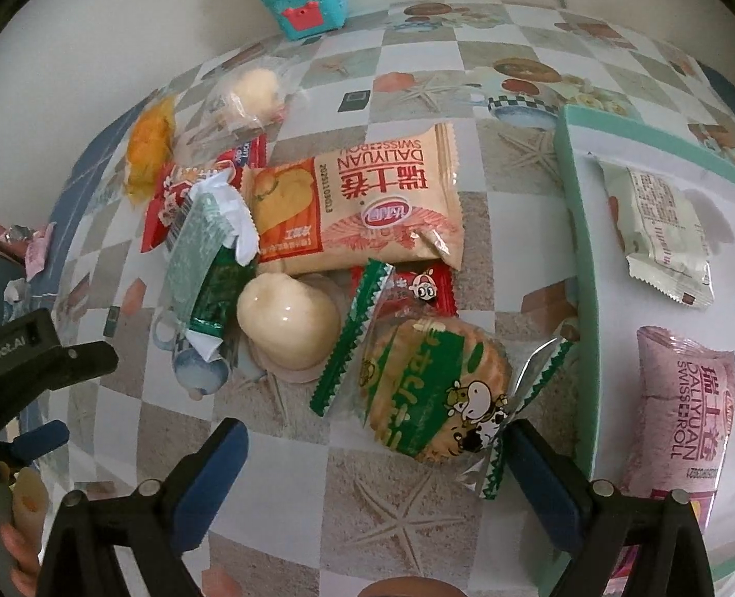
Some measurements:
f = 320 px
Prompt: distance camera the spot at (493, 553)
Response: That's 9.1cm.

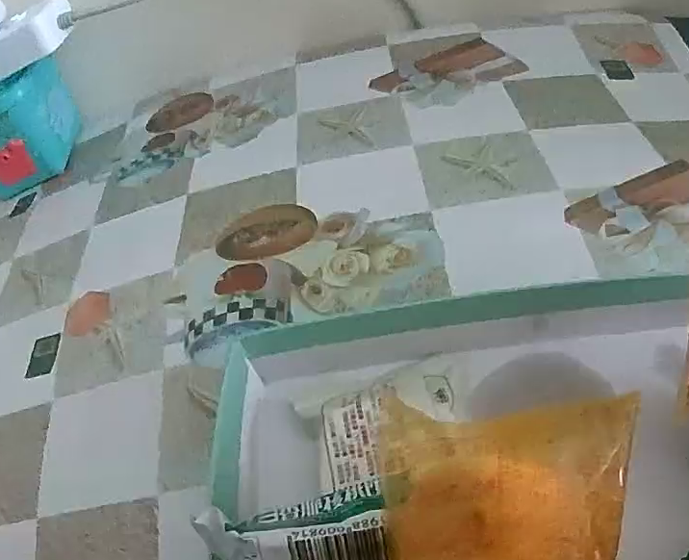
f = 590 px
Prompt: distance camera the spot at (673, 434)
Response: That's 19.0cm.

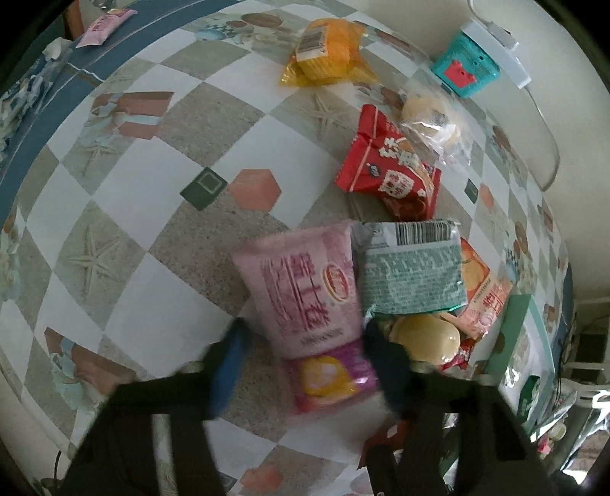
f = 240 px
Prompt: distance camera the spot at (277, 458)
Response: That's 12.0cm.

